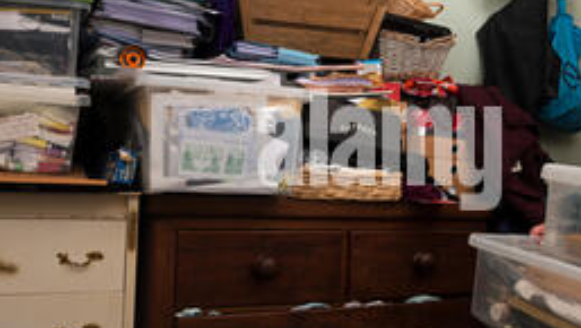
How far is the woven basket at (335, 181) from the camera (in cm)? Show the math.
Opposite edges: (283, 183), (403, 187)
Actual size: about 29.0 cm
Apparent size = sqrt((403 - 283)^2 + (187 - 183)^2) = 120 px
Focal length: about 620 px
Depth = focal length * actual size / apparent size = 620 * 29.0 / 120 = 149.8 cm
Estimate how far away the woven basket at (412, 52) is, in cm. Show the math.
Opposite edges: (379, 39), (455, 44)
Actual size: about 23.5 cm
Apparent size = sqrt((455 - 379)^2 + (44 - 39)^2) = 76 px
Depth = focal length * actual size / apparent size = 620 * 23.5 / 76 = 191.7 cm
